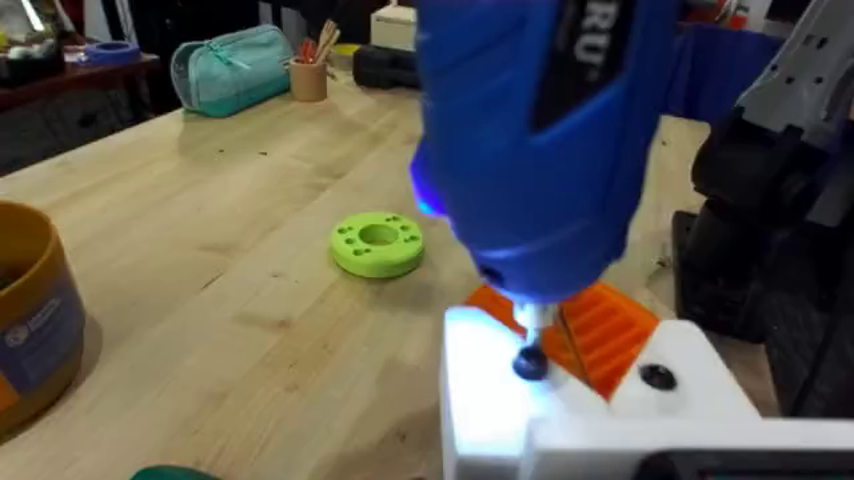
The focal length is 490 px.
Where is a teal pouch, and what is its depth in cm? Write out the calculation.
Pixel: (235, 70)
Edges: (225, 35), (242, 110)
Span in pixels = sqrt((242 - 225)^2 + (110 - 35)^2) = 77 px
True span ≈ 11.6 cm
Distance from the camera = focal length * true span / span in pixels = 490 * 11.6 / 77 = 73.8 cm
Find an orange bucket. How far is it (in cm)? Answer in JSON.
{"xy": [27, 327], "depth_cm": 27.2}
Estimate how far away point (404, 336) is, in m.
0.38
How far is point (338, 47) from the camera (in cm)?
104.0
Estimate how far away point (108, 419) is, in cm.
30.5
